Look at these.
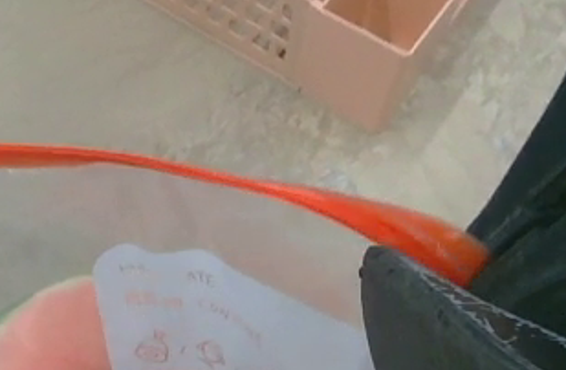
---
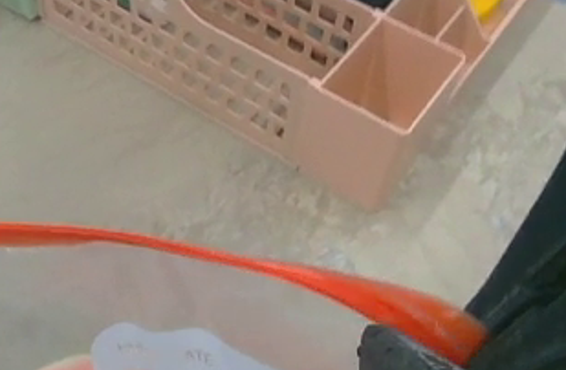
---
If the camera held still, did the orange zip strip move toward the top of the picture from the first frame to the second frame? No.
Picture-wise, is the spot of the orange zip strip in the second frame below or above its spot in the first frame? Below.
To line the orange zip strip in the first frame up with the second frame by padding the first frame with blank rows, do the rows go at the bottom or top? Top.
